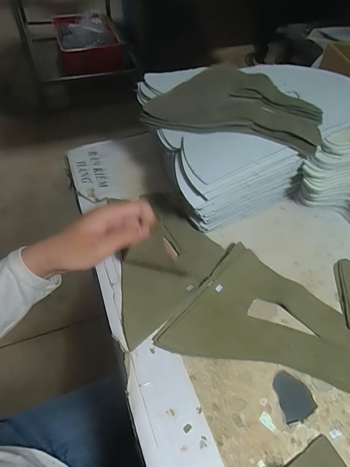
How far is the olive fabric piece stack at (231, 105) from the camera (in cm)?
37.4
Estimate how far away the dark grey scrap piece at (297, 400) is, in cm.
30.0
